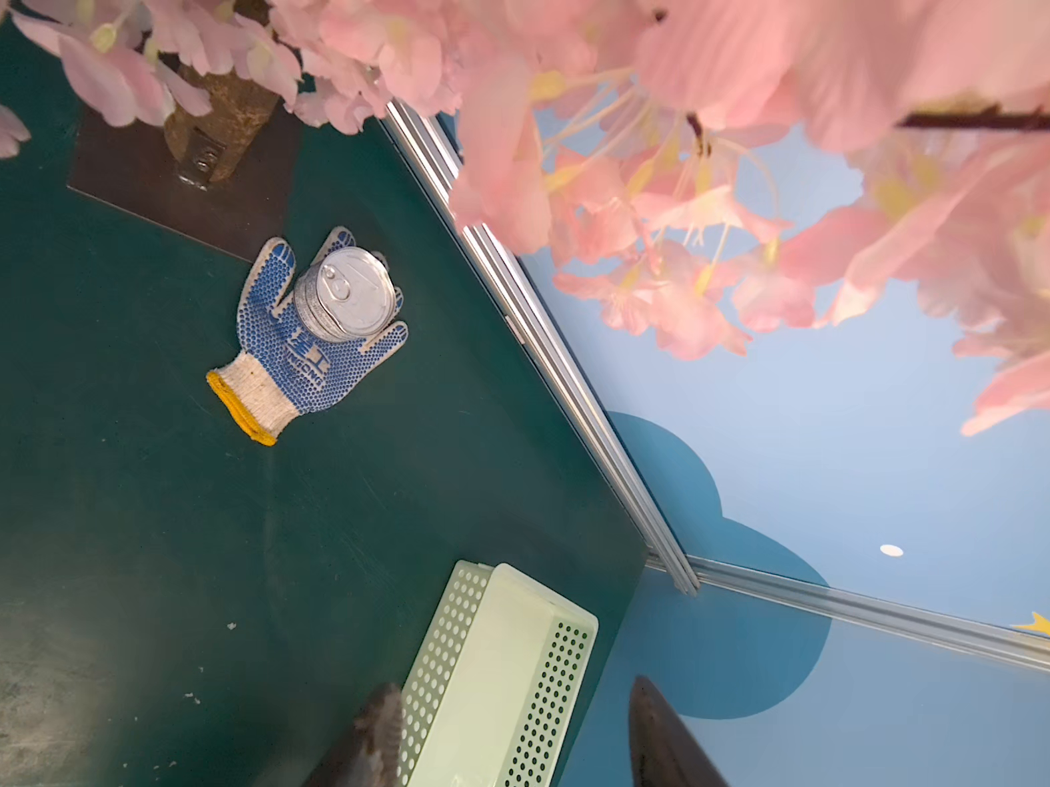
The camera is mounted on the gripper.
1. Judging by the image, how wide do you think the tin can is? In cm, please.
8.8 cm
2. distance from the blue-dotted glove @ (x=294, y=373) to the tin can @ (x=343, y=295)? In cm, please.
8.9 cm
